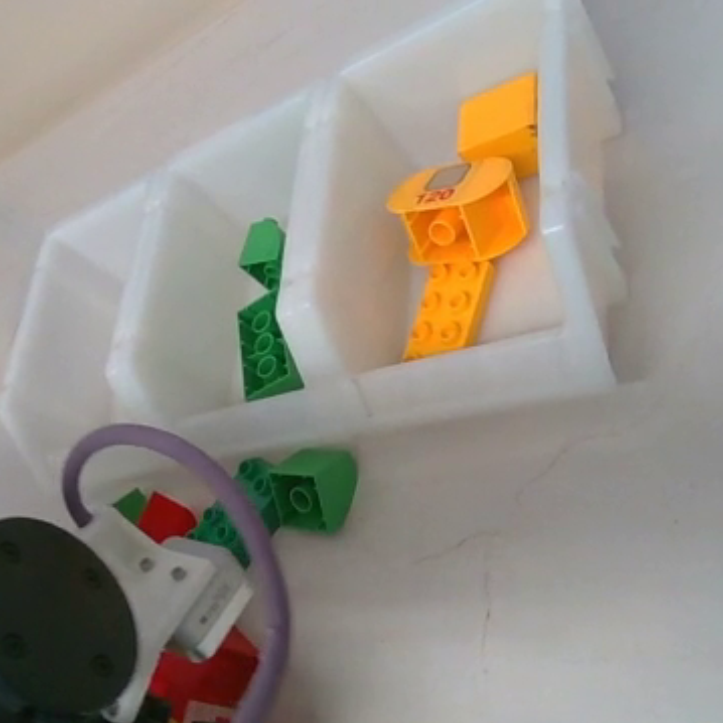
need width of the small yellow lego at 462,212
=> approx. 55 millimeters
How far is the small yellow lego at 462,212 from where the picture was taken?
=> approx. 355 millimeters
